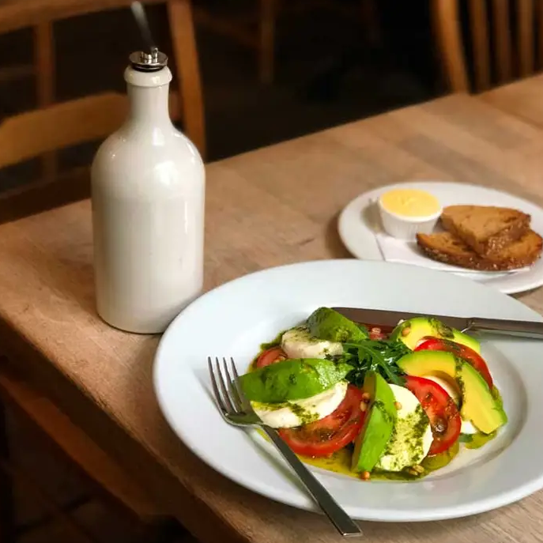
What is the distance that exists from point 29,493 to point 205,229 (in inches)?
27.4

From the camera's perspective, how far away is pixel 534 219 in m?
1.11

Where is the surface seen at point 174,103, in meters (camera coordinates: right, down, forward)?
(-0.16, -0.27, 1.39)

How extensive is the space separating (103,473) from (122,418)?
0.38 metres

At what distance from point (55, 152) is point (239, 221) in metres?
1.81

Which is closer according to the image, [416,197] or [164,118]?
[164,118]

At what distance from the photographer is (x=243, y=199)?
1133 mm

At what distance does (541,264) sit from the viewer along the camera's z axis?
1023mm

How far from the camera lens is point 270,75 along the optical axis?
3.53 metres

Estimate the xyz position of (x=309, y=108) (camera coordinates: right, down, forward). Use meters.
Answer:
(0.14, -0.62, 3.31)

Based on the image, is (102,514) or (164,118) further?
(102,514)

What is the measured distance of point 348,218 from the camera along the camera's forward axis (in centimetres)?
108

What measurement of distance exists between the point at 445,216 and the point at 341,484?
498 millimetres

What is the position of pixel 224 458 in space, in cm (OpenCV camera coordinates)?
(-4, 15, 69)

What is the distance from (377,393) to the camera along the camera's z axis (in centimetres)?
71

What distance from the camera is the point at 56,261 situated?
99 centimetres

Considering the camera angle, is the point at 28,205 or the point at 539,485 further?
the point at 28,205

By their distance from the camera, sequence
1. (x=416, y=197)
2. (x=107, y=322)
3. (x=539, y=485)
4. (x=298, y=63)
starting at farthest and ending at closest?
(x=298, y=63), (x=416, y=197), (x=107, y=322), (x=539, y=485)

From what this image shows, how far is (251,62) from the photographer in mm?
3688

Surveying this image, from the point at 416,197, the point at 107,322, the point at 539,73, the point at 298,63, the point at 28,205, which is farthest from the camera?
the point at 298,63

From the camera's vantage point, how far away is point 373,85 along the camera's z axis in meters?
3.51

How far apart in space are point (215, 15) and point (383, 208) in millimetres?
3014

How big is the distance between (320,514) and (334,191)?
0.58 meters
